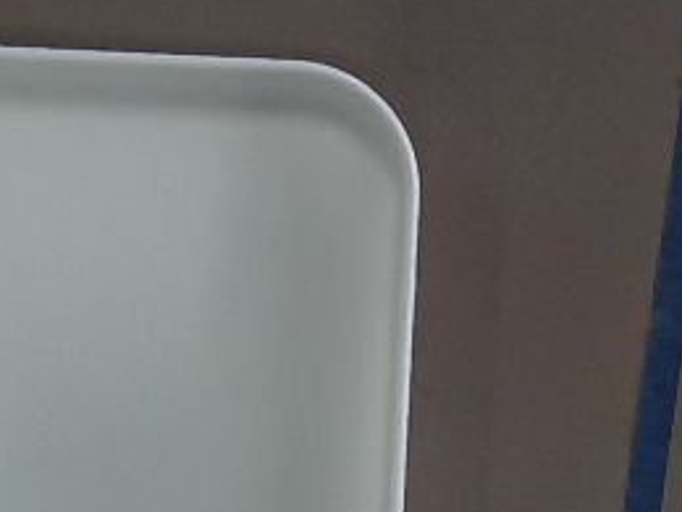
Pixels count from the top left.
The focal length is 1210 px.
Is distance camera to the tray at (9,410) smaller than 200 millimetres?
No.
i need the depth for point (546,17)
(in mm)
334 millimetres.
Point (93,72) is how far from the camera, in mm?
340 millimetres.
